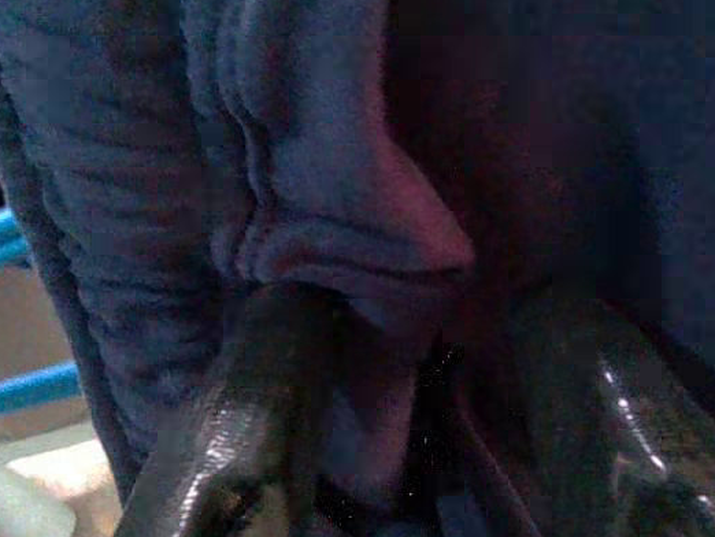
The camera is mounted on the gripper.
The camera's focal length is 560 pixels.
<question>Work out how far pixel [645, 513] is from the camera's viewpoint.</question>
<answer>Pixel [645, 513] is at a depth of 2.2 inches.</answer>
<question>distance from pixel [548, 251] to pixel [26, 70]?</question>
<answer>The distance of pixel [548, 251] from pixel [26, 70] is about 3.3 inches.</answer>
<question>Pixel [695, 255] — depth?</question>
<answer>In camera coordinates, pixel [695, 255] has a depth of 3.4 inches.</answer>
